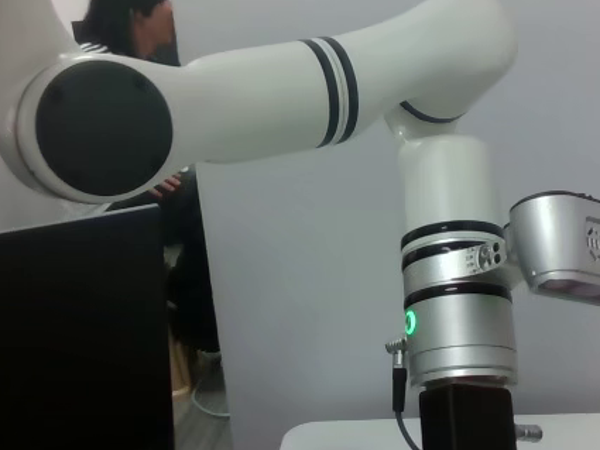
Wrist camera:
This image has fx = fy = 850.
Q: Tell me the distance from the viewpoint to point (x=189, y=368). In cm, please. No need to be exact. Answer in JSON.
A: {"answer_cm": 265}
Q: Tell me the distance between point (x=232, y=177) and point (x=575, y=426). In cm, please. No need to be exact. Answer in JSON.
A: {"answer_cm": 36}
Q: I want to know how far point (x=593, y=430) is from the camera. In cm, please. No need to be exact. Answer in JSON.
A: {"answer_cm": 69}
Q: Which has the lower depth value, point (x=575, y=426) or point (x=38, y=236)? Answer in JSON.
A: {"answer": "point (x=38, y=236)"}
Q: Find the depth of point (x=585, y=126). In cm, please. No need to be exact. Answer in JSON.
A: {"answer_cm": 68}
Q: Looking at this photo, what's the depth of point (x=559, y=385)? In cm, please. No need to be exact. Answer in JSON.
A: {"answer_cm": 75}
